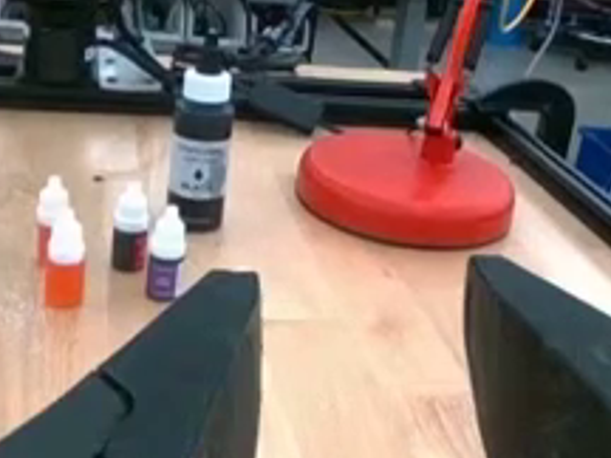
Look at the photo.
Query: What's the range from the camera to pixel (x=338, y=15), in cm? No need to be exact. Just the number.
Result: 304
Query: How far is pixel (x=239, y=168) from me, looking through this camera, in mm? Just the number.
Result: 652
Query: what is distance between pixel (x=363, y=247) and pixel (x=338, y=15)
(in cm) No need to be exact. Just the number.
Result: 259
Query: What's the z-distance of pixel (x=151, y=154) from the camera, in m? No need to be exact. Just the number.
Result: 0.65
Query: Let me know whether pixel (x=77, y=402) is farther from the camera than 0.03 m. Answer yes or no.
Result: yes
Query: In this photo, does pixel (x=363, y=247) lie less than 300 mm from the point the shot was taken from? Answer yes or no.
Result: no
